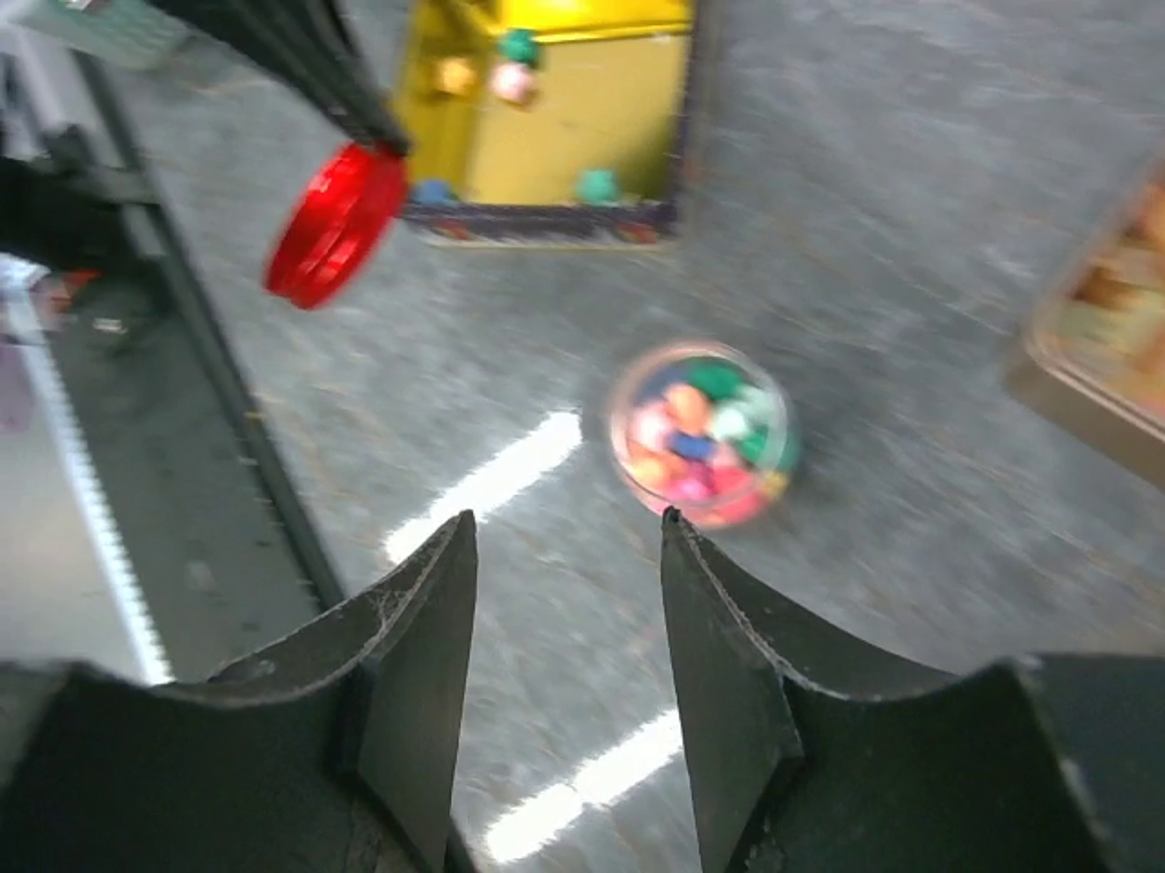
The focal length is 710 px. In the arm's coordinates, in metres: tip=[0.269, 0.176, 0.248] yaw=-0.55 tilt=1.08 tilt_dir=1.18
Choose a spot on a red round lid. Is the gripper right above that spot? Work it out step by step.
Red round lid: at (354, 199)
Spot straight below the gripper: (703, 560)
Gap right in the image ~ -0.075 m
Gap up in the image ~ 0.104 m
Image right, in the arm's axes = (cos(yaw), sin(yaw)) = (cos(-0.55), sin(-0.55)) = (0.853, -0.523)
Image up, in the arm's axes = (-sin(yaw), cos(yaw)) = (0.523, 0.853)
Move = gap right * image right + gap up * image up = -0.075 * (0.853, -0.523) + 0.104 * (0.523, 0.853) = (-0.010, 0.128) m
New position = tip + move = (0.269, 0.176) + (-0.010, 0.128) = (0.259, 0.304) m
Distance to move = sqrt((-0.010)**2 + 0.128**2) = 0.128 m
Lined up (within 0.02 m)? 0.128 >= 0.02, so no
